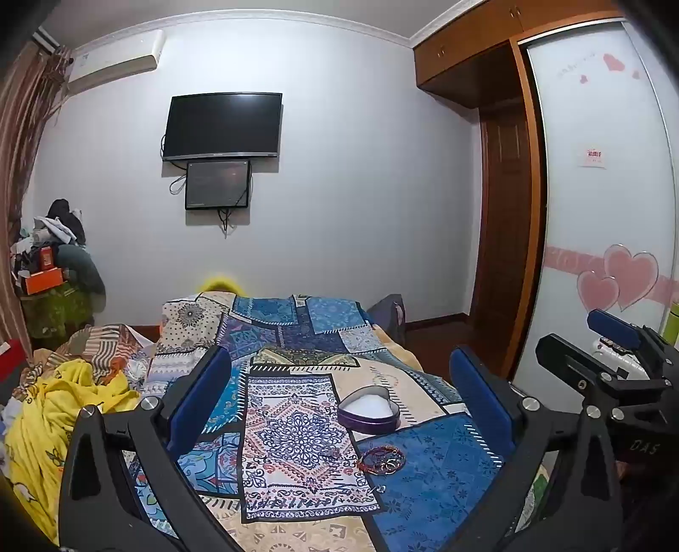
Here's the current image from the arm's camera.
**Which is the more distant of the point at (259, 353) and the point at (462, 63)?**
The point at (462, 63).

**Find the distance between the point at (244, 312) and the camera. A rough figure will do. Write numbers in words.**
Nine hundred twenty-one millimetres.

**Which object, the point at (496, 158) or the heart-shaped jewelry box, has more distance to the camera? (Use "n/a" if it's out of view.)**
The point at (496, 158).

